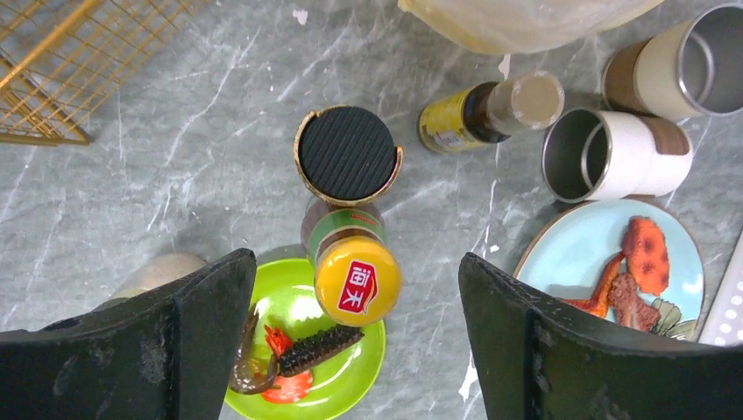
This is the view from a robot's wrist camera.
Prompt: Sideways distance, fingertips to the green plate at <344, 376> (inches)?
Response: My estimate is 0.7 in to the left.

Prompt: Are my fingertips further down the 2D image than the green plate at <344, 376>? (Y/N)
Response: N.

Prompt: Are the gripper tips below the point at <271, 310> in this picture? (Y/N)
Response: N.

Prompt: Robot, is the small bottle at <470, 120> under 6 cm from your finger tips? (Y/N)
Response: N

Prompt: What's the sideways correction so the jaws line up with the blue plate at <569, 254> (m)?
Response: From here, 0.189 m to the right.

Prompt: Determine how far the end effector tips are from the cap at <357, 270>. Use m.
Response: Approximately 0.012 m.

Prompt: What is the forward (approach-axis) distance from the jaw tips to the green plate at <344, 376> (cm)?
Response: Roughly 1.8 cm.

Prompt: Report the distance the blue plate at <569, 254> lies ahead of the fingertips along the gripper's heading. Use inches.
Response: 4.4 in ahead.

